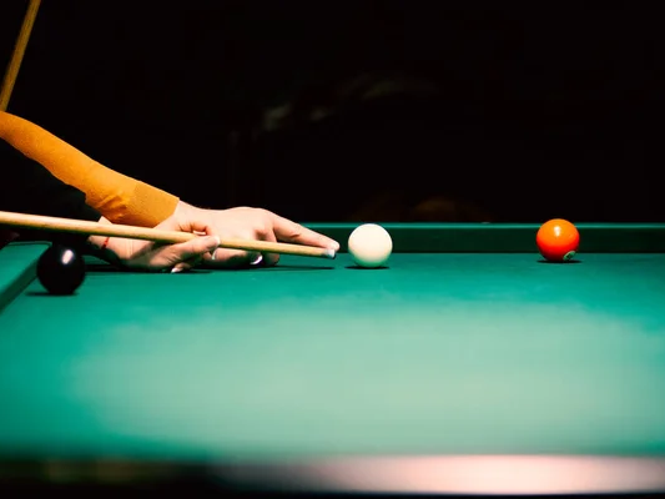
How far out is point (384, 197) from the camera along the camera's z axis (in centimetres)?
542

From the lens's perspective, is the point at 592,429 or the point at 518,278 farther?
the point at 518,278

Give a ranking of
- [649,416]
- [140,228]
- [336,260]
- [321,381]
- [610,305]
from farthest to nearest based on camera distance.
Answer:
[336,260], [140,228], [610,305], [321,381], [649,416]

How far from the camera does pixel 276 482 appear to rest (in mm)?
1006

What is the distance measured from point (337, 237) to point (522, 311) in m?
1.80

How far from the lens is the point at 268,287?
2826 millimetres

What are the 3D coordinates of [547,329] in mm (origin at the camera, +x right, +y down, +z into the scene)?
(434, 163, 2028)

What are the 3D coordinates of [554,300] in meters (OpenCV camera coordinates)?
(0.56, 0.13, 2.55)

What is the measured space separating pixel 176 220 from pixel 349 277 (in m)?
0.62

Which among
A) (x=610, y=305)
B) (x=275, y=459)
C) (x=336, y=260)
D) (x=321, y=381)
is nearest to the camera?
(x=275, y=459)

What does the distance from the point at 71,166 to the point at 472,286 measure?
1449 mm

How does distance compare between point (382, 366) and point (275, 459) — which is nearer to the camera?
point (275, 459)

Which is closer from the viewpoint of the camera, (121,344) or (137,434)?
(137,434)

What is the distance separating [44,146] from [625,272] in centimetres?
199

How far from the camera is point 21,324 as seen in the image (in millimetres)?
2051

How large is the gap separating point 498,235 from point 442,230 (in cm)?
23

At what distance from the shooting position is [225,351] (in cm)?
176

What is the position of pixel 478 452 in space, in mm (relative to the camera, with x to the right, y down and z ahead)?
(157, 218, 1078)

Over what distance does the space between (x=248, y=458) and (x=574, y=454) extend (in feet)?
1.12

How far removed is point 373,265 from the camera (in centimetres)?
345

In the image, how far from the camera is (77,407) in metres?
1.28

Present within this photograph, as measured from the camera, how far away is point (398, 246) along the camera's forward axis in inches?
161

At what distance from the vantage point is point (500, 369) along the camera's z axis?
1.59 meters
